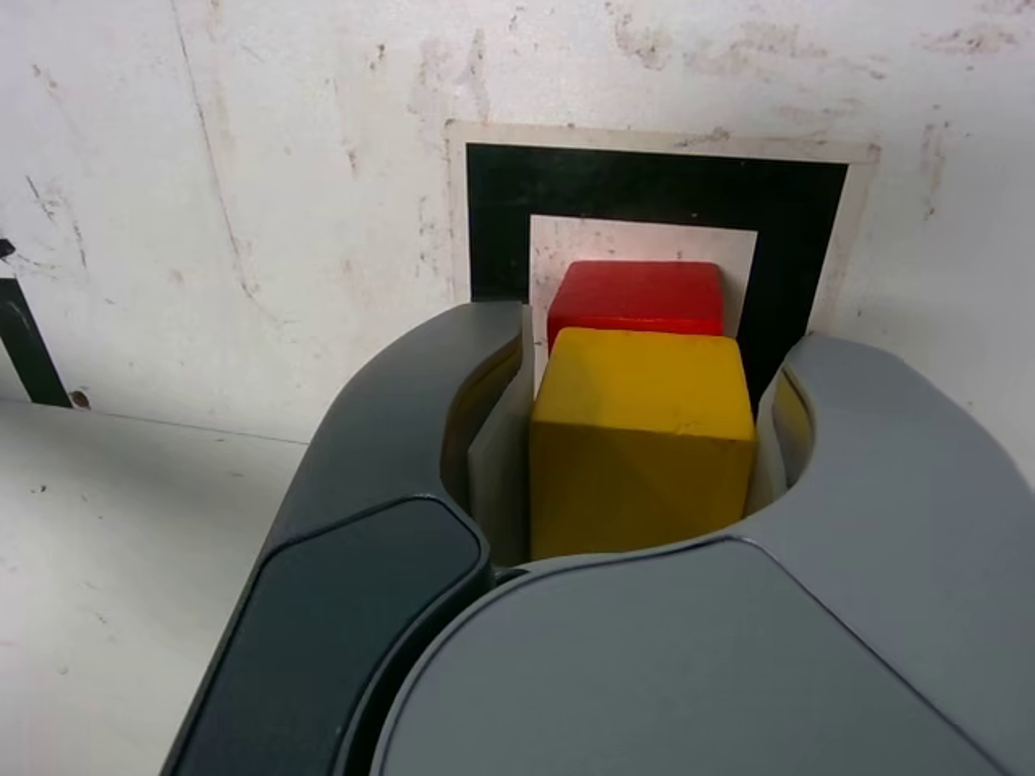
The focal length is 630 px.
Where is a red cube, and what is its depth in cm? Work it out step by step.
Position in the image: (636, 299)
Edges: (550, 306), (721, 291)
Size in pixels = sqrt((721 - 550)^2 + (306 - 291)^2) = 172 px
Physical size ≈ 4.3 cm
Distance = focal length * physical size / size in pixels = 630 * 4.3 / 172 = 15.8 cm
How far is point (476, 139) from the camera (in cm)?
16.9
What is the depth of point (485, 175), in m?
0.17
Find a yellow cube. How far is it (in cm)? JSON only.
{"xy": [639, 438], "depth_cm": 11.1}
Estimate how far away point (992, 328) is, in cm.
16.4
